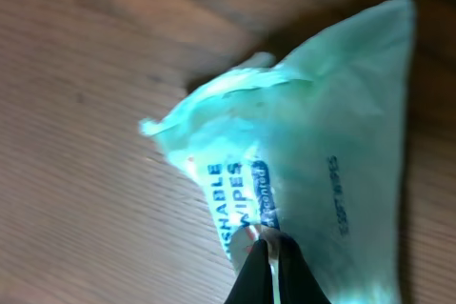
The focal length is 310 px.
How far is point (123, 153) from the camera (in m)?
0.133
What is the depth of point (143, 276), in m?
0.162
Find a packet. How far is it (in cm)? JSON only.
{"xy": [282, 136], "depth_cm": 9.8}
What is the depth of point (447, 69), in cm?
9.1
